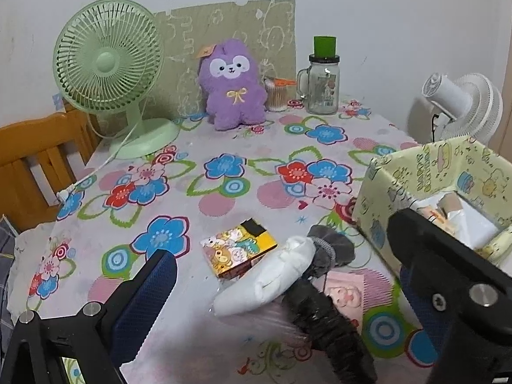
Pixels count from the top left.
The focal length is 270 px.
### Quick check: the purple plush wider than 0.2m? (yes/no)
no

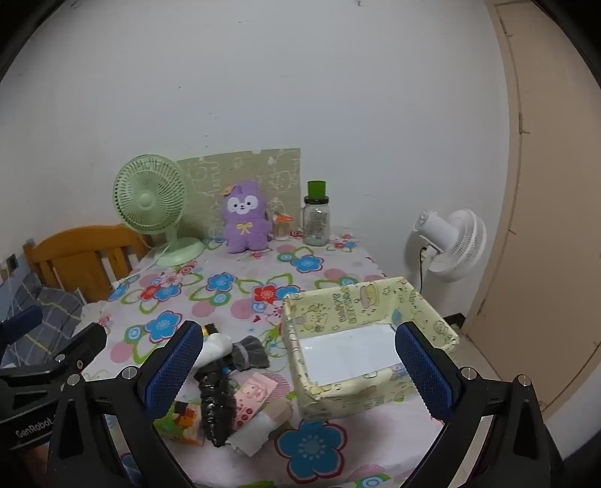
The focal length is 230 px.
### Quick check: the purple plush toy wider than 0.09m? (yes/no)
yes

